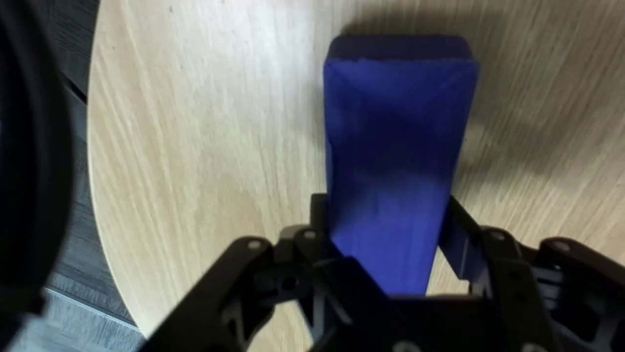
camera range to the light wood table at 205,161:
20 centimetres.
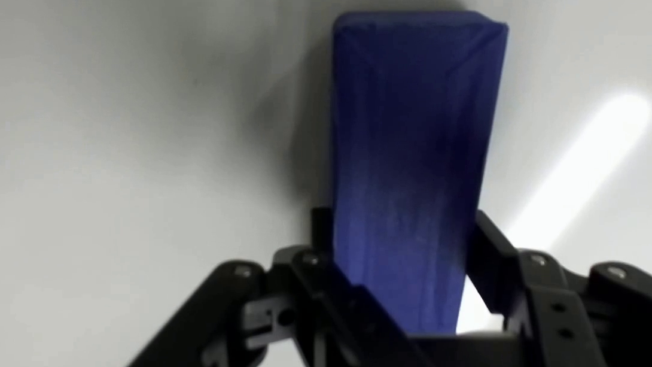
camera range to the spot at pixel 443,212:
15 centimetres.
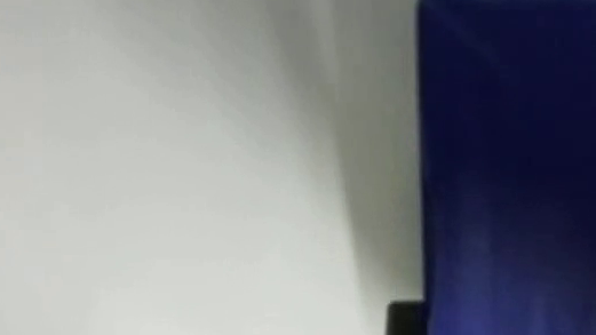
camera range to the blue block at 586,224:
14 centimetres.
